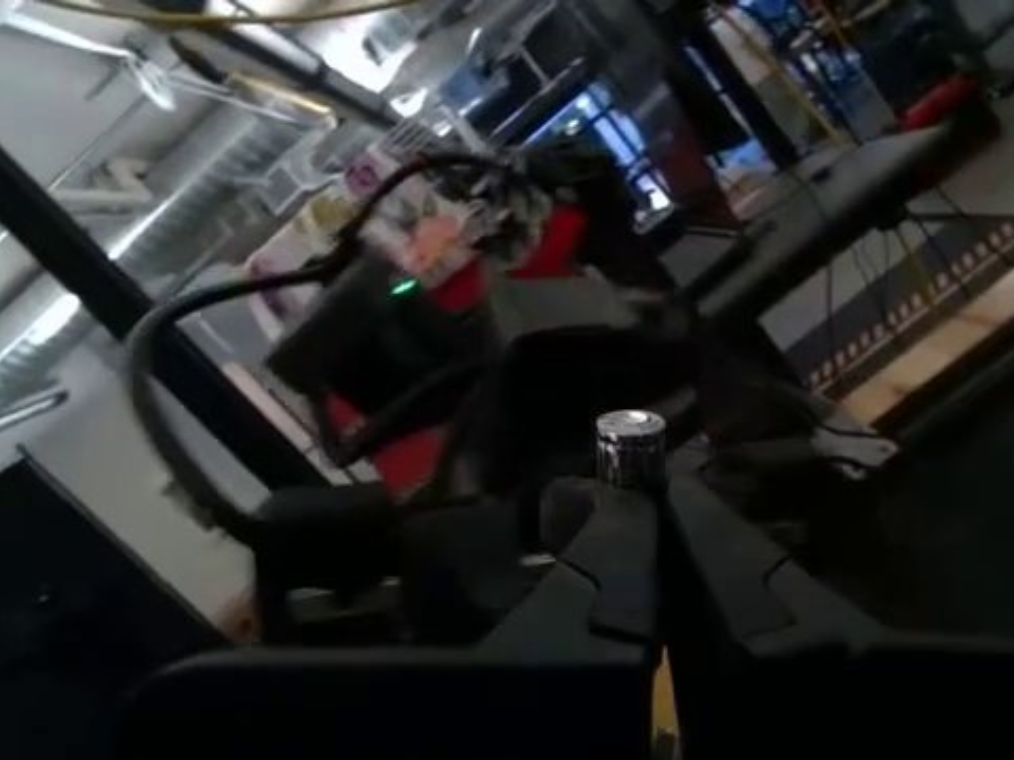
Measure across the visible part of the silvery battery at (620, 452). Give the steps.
Real size ≈ 1.1 cm
Opposite edges: (594, 452), (666, 452)
Apparent size = 666 - 594 = 72 px
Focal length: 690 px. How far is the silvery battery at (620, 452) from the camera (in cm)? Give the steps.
Distance from the camera = focal length * real size / apparent size = 690 * 1.1 / 72 = 10.5 cm
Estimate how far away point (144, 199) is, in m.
4.08
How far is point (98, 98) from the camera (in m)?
3.48
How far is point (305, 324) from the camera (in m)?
0.24
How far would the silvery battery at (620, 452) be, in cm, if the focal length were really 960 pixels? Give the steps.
Distance from the camera = focal length * real size / apparent size = 960 * 1.1 / 72 = 14.7 cm
